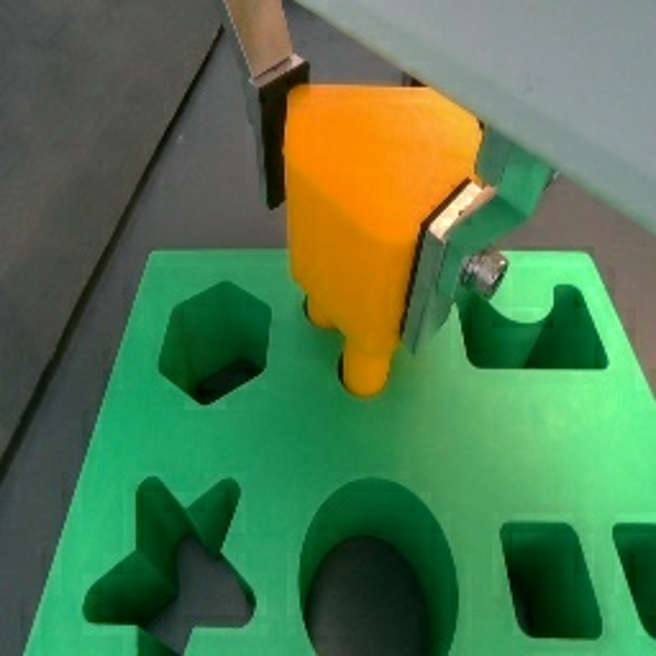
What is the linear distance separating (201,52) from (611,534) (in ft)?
1.416

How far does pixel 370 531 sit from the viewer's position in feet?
0.586

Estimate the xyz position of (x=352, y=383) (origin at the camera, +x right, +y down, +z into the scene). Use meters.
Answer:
(0.013, 0.016, 0.164)

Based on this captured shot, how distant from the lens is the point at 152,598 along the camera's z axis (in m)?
0.157

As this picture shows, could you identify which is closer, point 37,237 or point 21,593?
point 21,593

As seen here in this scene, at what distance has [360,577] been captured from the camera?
174mm

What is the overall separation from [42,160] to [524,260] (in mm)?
292

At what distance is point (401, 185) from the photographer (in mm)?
120

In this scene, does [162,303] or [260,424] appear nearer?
[260,424]

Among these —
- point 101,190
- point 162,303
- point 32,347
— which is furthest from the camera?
point 101,190

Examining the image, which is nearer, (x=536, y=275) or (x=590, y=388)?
(x=590, y=388)

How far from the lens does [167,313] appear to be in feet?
0.621

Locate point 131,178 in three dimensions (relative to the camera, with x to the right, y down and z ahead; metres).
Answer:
(-0.143, -0.087, 0.303)

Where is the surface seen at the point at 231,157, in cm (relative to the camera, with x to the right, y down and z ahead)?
(-7.4, -10.8, 33.4)

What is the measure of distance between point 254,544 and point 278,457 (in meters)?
0.025

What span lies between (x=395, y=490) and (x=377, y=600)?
0.045 m

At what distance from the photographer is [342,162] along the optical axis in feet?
0.409

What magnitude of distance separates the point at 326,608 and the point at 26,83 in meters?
0.300

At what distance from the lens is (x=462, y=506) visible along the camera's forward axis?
0.144 metres

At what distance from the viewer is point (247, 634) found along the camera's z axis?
12.6 centimetres

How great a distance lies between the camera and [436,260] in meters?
0.116

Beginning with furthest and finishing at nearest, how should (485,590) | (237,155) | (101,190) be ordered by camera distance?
(237,155)
(101,190)
(485,590)

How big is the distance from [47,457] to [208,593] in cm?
10.9
